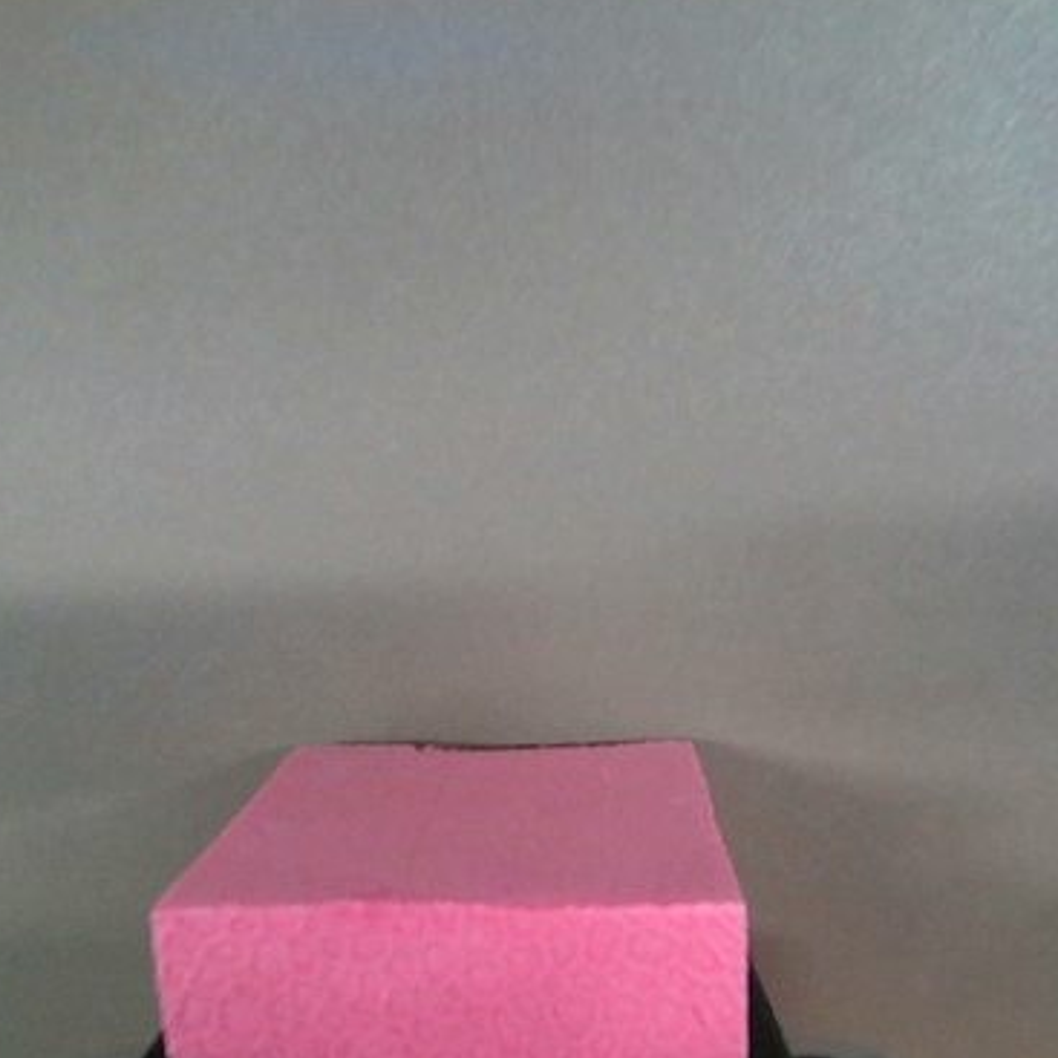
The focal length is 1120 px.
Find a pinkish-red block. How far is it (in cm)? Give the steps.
Pixel: (454, 970)
Endpoints: (162, 997), (745, 997)
Span in the image = 745 − 162 = 583 px
True span ≈ 6.0 cm
Distance from the camera = focal length × true span / span in the image = 1120 × 6.0 / 583 = 11.5 cm
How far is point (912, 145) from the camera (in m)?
0.159
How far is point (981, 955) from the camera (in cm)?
17.7
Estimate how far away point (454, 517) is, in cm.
17.2
